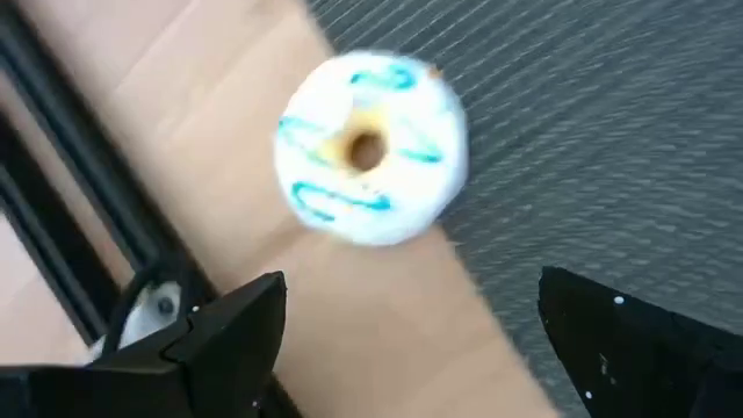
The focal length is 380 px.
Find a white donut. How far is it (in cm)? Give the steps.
Pixel: (375, 98)
Edge pixels: (275, 139), (467, 157)
Span in the image = sqrt((467 - 275)**2 + (157 - 139)**2) = 193 px
Actual span ~ 8.4 cm
Depth = focal length * actual span / span in the image = 380 * 8.4 / 193 = 16.5 cm
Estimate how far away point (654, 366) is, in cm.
6.7
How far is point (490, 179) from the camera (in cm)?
17.3
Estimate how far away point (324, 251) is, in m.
0.193
